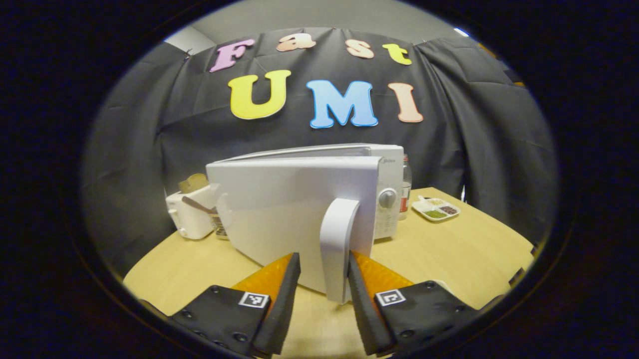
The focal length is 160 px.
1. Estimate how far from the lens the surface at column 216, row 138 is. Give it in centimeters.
68.8
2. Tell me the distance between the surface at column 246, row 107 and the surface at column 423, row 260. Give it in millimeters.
1008
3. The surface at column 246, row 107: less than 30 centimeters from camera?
No
